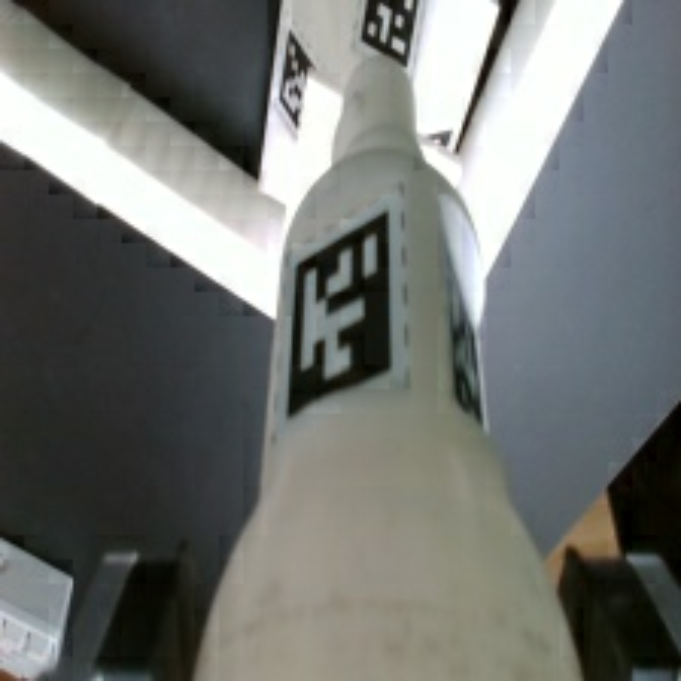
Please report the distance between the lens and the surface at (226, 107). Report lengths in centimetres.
I'd estimate 23.5 centimetres.
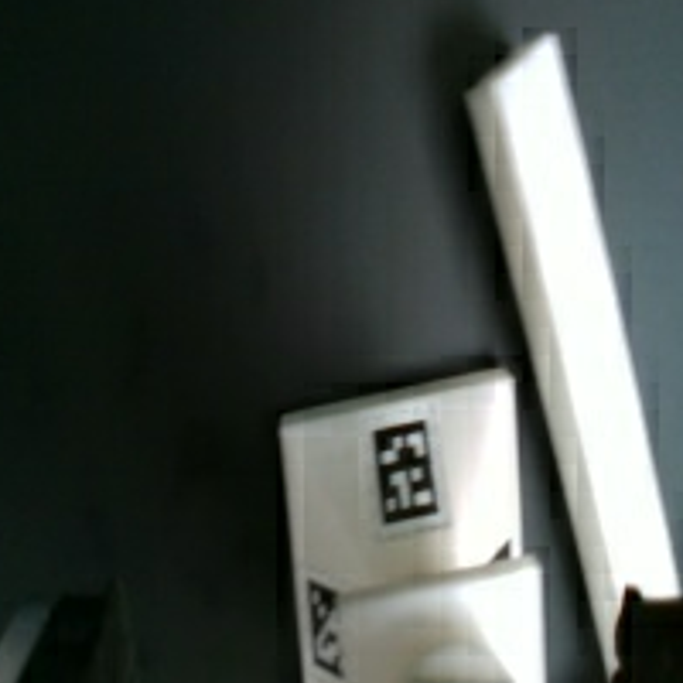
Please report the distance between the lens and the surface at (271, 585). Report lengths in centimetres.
I'd estimate 21.2 centimetres.
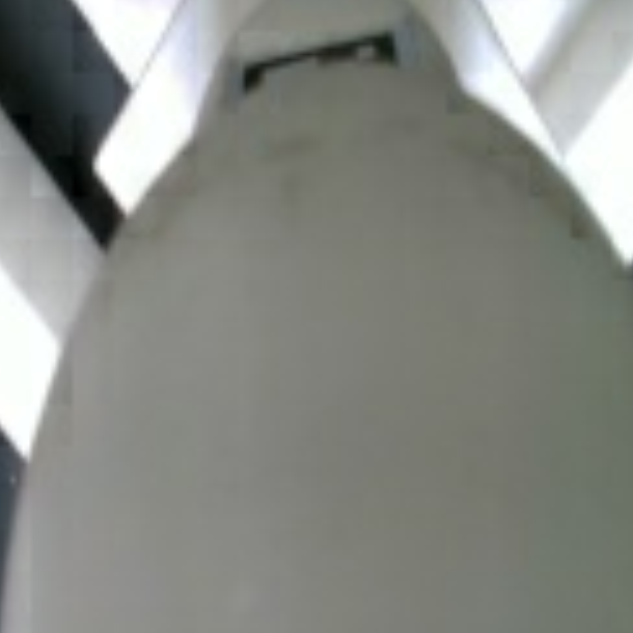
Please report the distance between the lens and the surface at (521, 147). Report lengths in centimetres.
I'd estimate 6.8 centimetres.
